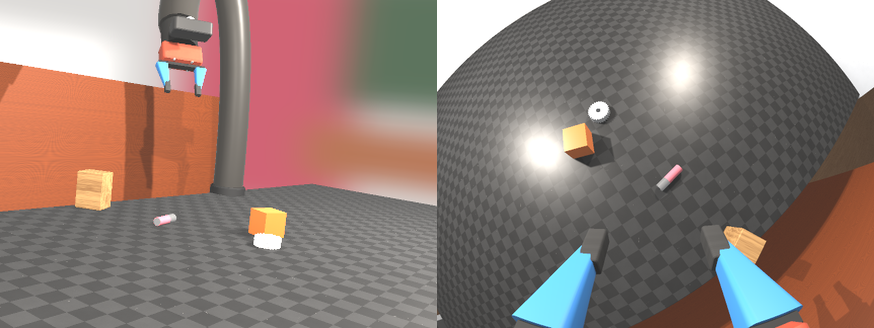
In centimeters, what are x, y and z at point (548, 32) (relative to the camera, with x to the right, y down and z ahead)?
(-33.9, -41.4, 43.8)

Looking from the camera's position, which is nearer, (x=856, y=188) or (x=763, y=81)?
(x=763, y=81)

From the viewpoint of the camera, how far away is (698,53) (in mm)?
406

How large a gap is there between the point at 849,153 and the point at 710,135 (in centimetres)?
205.9

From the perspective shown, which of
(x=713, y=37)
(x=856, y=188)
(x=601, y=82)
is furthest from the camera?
(x=856, y=188)

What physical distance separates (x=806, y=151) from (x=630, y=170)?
393 mm

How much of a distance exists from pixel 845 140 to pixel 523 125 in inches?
95.84

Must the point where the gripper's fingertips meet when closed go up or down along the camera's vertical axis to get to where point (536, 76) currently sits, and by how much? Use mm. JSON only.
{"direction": "up", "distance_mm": 257}

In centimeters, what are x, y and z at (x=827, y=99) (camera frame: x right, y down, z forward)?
(52.6, -19.5, 39.4)

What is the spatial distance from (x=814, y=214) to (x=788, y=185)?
0.613 metres

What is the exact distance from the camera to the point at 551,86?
0.378 m

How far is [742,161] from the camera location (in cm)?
33.8

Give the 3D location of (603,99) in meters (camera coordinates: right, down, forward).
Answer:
(-0.105, -0.132, 0.367)

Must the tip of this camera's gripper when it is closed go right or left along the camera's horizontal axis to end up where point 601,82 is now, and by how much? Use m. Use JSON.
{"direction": "left", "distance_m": 0.116}

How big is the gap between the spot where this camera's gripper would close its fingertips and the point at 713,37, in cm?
53.1

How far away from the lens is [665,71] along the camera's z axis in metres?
0.388

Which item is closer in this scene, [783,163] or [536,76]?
[783,163]

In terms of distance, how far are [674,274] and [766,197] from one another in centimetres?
22.1

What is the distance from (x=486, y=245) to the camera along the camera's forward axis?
11.03 inches

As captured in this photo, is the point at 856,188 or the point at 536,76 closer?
the point at 536,76

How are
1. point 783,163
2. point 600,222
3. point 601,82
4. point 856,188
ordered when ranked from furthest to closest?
point 856,188 → point 601,82 → point 783,163 → point 600,222

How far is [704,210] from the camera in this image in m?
0.314

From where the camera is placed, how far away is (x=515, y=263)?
0.277 metres

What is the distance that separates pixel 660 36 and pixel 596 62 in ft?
0.588

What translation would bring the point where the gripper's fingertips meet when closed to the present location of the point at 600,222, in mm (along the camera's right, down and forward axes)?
(-94, 63, 214)

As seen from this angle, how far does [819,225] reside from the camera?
22.26 inches

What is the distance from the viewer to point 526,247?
0.943 ft
